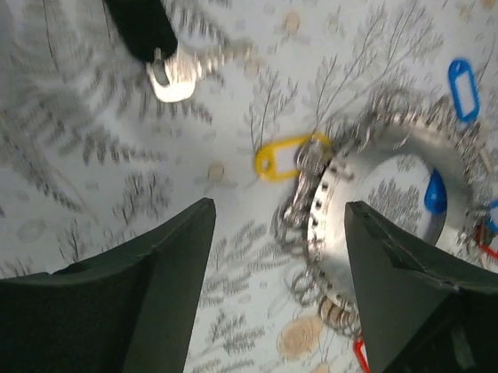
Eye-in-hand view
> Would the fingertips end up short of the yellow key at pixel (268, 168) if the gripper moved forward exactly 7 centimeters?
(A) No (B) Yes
(A) No
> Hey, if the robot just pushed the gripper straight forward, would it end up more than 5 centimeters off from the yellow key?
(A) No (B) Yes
(A) No
